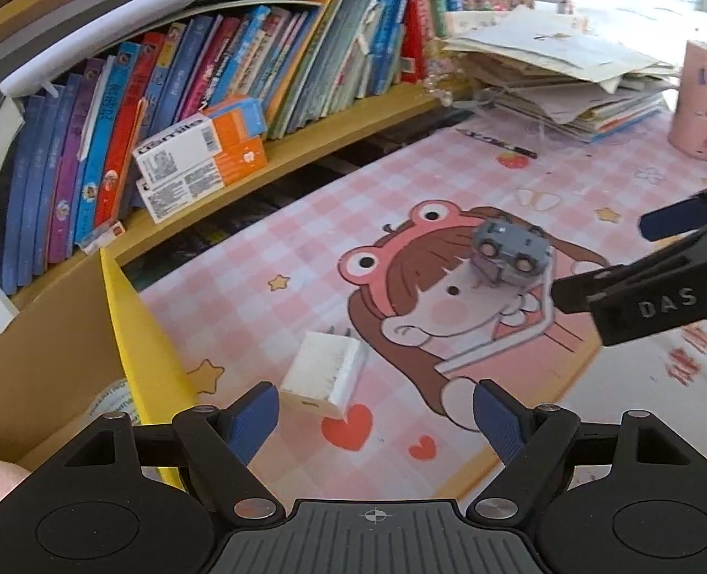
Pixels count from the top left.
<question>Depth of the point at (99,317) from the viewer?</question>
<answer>I'd estimate 26.8cm.</answer>
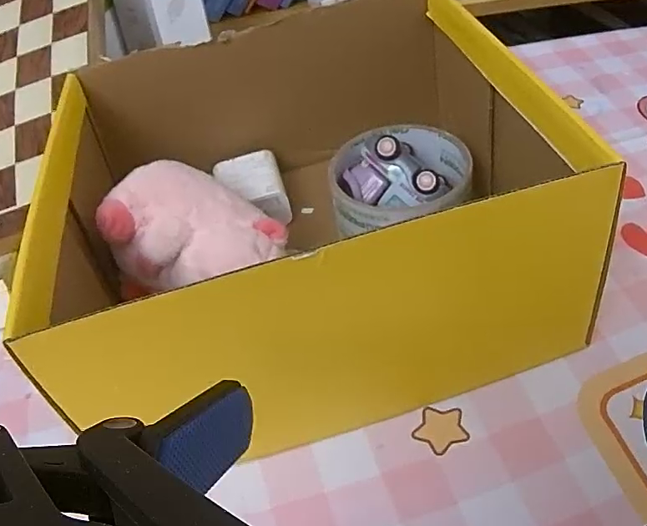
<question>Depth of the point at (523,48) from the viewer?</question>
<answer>I'd estimate 51.9cm.</answer>
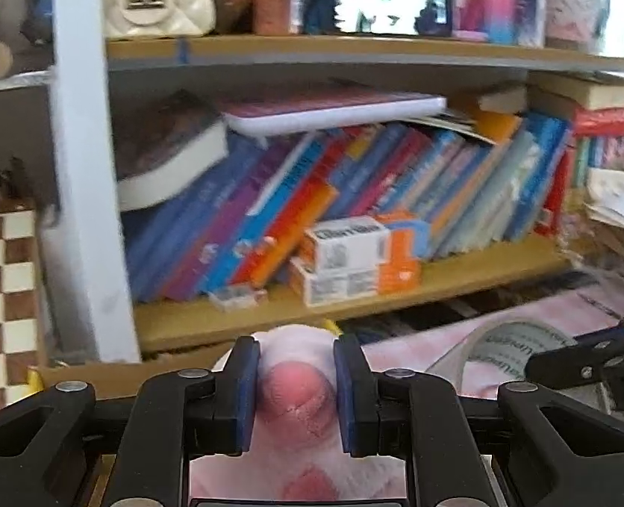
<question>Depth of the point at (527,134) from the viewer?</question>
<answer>I'd estimate 72.6cm.</answer>
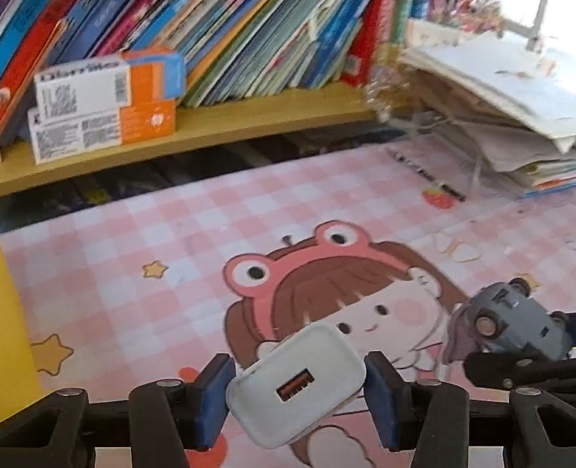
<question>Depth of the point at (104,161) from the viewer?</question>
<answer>I'd estimate 40.6cm.</answer>
